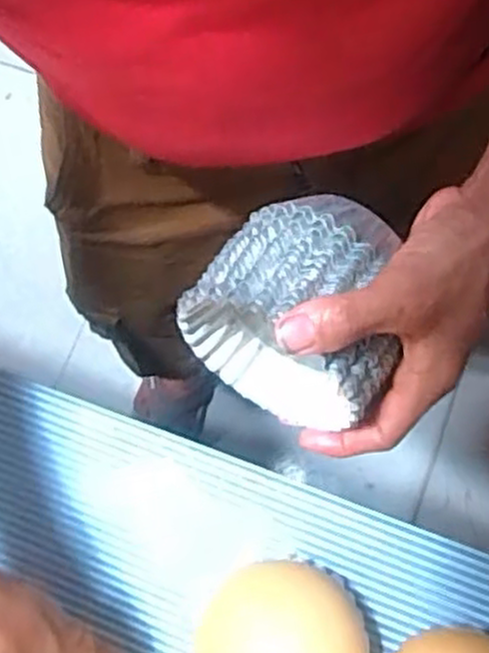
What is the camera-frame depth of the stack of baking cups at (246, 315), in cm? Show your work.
Opposite edges: (318, 195), (318, 432)
Real size across the line of sight ≈ 11.8 cm
Size in pixels = 432 − 195 = 237 px
Focal length ≈ 770 px
Distance = focal length × real size / size in pixels = 770 × 11.8 / 237 = 38.3 cm
